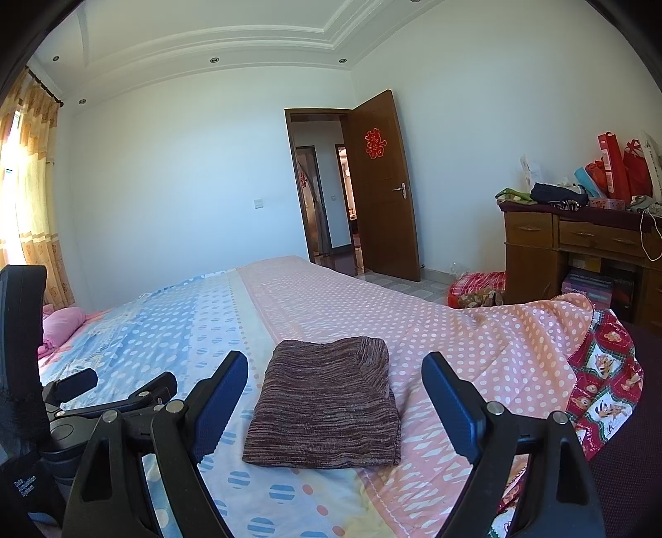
**Does the camera see the point at column 472, row 125 at a greater distance than the point at column 139, row 384? Answer yes or no.**
Yes

**Along the optical axis, what's the offset from the bed near column 414, row 331 to the brown door near column 385, row 186? Answer in inches.**
79.7

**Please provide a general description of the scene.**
The photo shows a bedroom in which a folded piece of fabric lies on a bed, between the jaws of a gripper. Behind the bed, a door stands open to a further area, and a desk covered with assorted items stands on the right. A curtained window admits light on the left.

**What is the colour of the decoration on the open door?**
The decoration on the open door is red.

**Give me the range from the camera to the point at column 243, row 147. Answer in inches.**
86.7

**From the camera, how far is the point near column 327, row 410? Answer in inches.**
11.9

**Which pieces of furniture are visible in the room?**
A bed and a desk are visible in the room.

